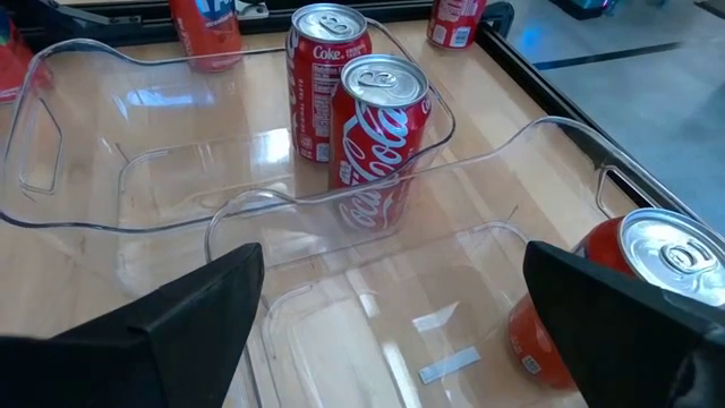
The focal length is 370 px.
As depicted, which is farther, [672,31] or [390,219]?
[672,31]

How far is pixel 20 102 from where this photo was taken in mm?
363

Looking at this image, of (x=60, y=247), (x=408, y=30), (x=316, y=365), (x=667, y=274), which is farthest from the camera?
(x=408, y=30)

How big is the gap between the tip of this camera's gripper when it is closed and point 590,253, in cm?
12.4

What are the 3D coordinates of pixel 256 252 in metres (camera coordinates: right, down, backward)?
(-0.029, 0.012, -0.100)

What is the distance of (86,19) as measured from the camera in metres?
0.41

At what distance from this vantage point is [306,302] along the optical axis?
0.882 ft

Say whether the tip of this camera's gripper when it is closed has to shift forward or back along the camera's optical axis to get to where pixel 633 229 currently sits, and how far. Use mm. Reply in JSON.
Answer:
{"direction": "forward", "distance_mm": 65}

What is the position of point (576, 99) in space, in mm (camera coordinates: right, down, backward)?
(1118, -564, -1935)

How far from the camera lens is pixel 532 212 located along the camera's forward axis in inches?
13.37

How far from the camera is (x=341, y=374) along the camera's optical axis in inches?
9.51

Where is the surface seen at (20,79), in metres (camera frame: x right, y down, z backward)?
(-0.332, -0.122, -0.355)

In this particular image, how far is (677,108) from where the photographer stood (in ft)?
6.53

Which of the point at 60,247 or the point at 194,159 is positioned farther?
the point at 194,159

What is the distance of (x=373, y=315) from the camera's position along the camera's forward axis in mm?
267

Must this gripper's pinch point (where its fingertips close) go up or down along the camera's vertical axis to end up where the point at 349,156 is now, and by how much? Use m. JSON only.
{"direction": "up", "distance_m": 0.051}

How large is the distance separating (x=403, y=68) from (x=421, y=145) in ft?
0.17

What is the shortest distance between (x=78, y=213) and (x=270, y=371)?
204mm

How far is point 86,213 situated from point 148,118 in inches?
4.71

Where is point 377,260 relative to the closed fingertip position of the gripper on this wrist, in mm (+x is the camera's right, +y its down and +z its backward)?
(0, 24, -186)

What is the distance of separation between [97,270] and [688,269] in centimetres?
35.5

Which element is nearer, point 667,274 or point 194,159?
point 667,274

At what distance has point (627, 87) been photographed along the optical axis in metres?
2.06

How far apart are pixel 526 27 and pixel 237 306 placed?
283.0 centimetres

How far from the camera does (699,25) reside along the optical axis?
267.0cm

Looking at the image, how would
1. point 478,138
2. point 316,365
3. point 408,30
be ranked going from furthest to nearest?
point 408,30, point 478,138, point 316,365

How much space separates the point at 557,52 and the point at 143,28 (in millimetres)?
2416
